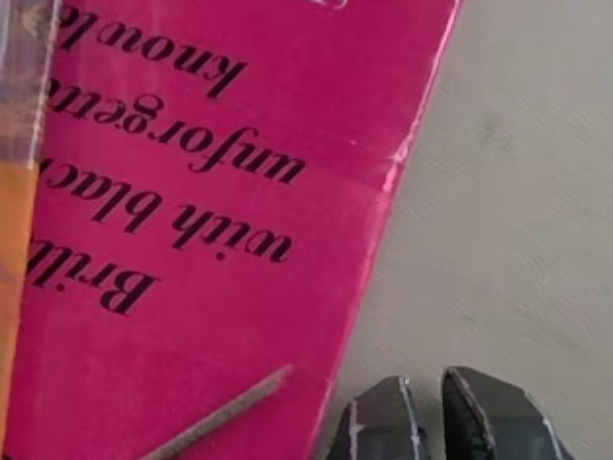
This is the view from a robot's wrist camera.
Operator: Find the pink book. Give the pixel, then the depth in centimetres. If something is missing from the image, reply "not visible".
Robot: (x=232, y=218), 9.7 centimetres
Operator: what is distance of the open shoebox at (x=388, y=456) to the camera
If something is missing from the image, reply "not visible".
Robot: not visible
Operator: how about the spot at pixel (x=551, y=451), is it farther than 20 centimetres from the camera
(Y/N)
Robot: N
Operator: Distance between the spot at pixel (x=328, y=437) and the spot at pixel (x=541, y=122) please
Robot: Roughly 5.4 centimetres in a straight line.
